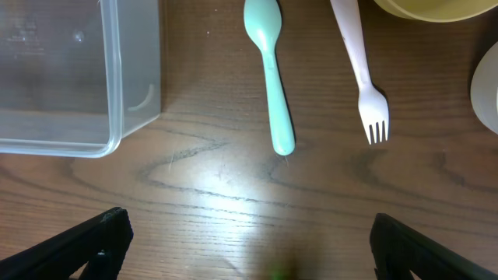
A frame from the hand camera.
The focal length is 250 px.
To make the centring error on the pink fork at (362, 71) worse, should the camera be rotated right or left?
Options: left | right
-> left
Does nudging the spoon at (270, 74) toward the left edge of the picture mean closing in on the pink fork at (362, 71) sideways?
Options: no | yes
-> no
